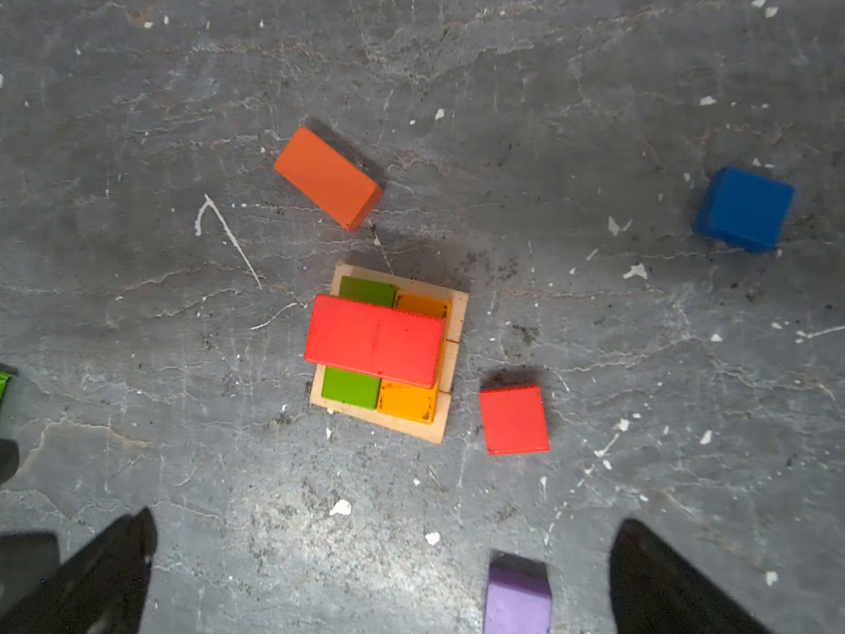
Prompt: False or true: from the camera, it is false that the orange bar located at (x=327, y=179) is left of the purple cube located at (x=517, y=610)?
(A) true
(B) false
Response: (B) false

Prompt: Does a rightward nudge carry the blue cube located at (x=743, y=209) toward the centre or away from the centre of the image?
(A) away from the centre
(B) toward the centre
Response: (A) away from the centre

Prompt: Sideways bump of the purple cube located at (x=517, y=610) with the gripper: leading edge is right or left, camera view?
(A) right
(B) left
Response: (A) right

Prompt: In the camera view, which side of the red cube located at (x=515, y=421), right or left, faces toward the gripper?
(A) right
(B) left
Response: (B) left

Prompt: Rejecting the object shown lower in the frame, which of the purple cube located at (x=517, y=610) or the blue cube located at (x=743, y=209) would be chosen?
(A) the purple cube
(B) the blue cube
Response: (B) the blue cube

